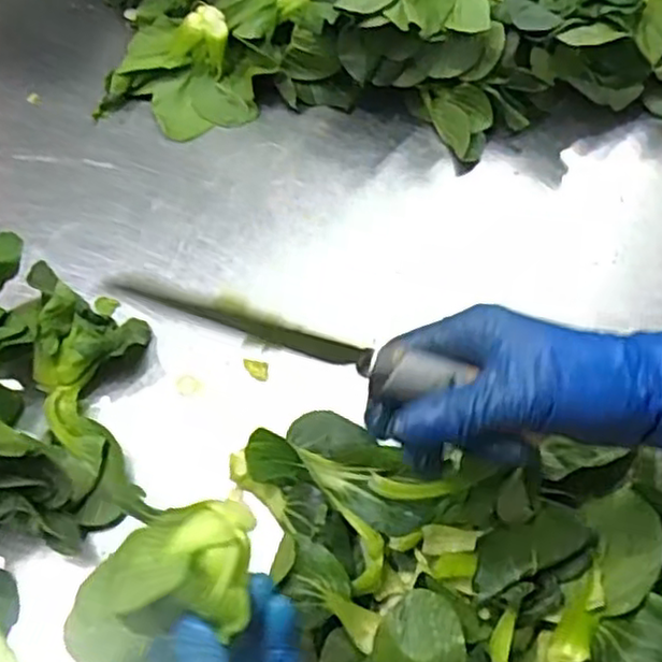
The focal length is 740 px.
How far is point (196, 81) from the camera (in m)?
0.556
